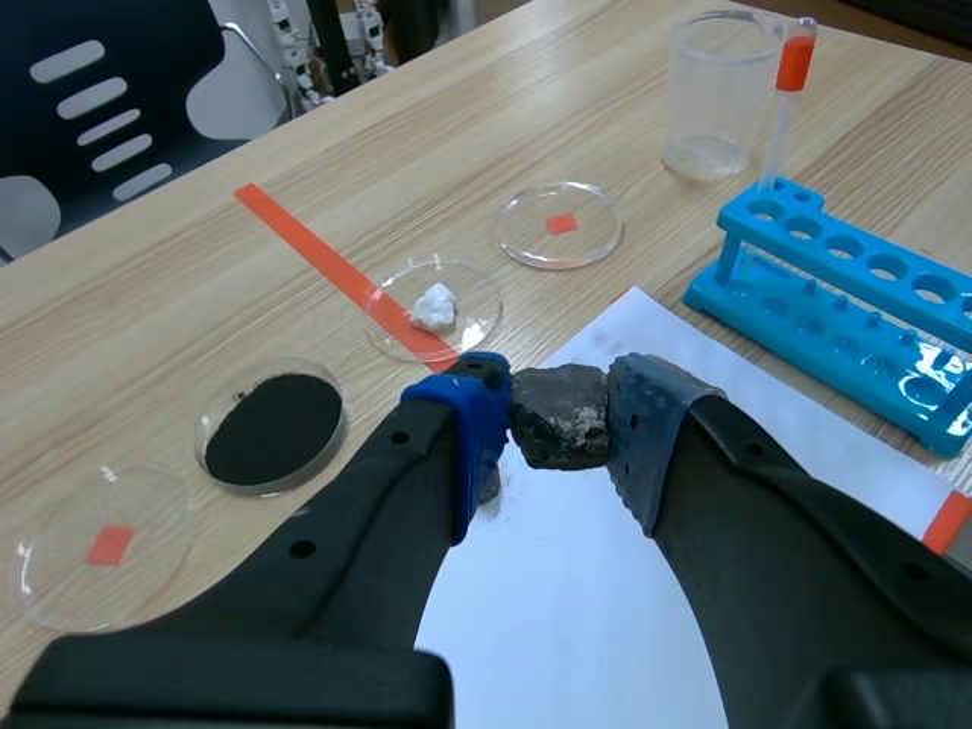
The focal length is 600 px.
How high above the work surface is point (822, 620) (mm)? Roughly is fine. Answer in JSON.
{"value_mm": 205}
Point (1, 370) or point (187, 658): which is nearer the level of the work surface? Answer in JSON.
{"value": "point (1, 370)"}
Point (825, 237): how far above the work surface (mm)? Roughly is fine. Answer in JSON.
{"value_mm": 73}
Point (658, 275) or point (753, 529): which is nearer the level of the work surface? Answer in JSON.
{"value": "point (658, 275)"}
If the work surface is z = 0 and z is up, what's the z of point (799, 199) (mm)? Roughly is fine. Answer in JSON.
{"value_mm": 68}
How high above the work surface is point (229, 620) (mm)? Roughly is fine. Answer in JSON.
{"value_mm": 222}
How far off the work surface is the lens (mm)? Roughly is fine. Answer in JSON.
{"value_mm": 286}
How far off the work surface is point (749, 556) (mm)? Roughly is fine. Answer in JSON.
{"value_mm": 195}
